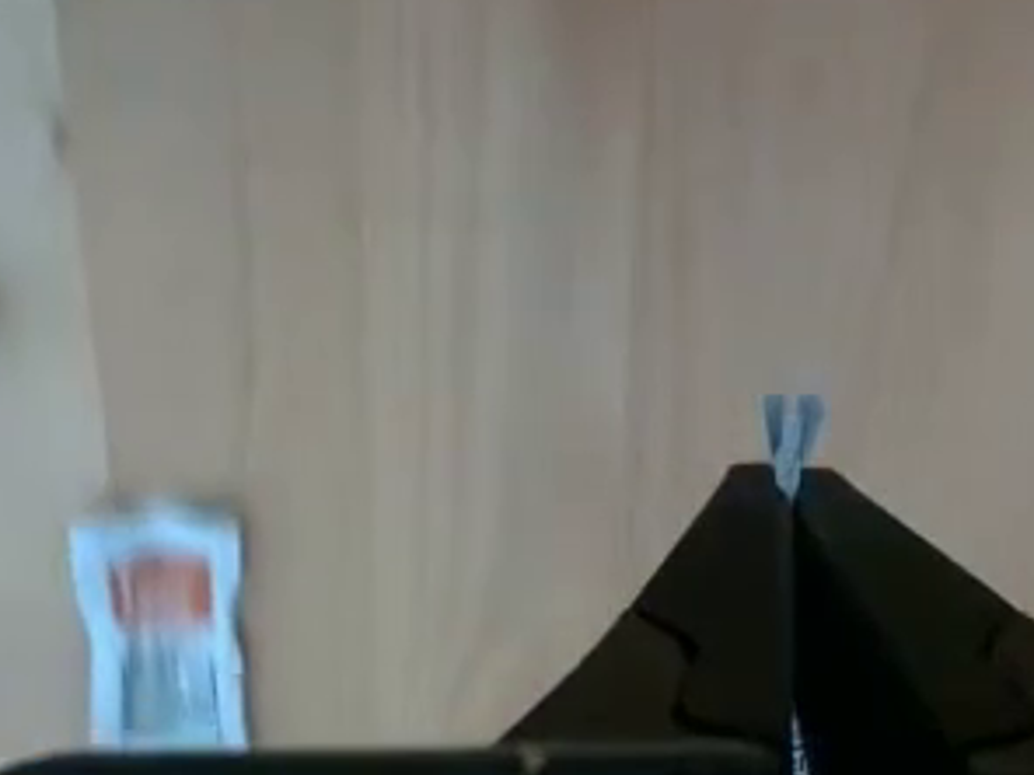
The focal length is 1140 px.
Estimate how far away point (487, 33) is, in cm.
17.8
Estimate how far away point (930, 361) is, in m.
0.208
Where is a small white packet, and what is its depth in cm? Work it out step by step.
Position in the image: (155, 556)
Endpoints: (87, 628), (230, 623)
Size in pixels = √((230 − 87)² + (628 − 623)²) = 143 px
Real size ≈ 2.7 cm
Depth = focal length × real size / size in pixels = 1140 × 2.7 / 143 = 21.5 cm
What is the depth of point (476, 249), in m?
0.193
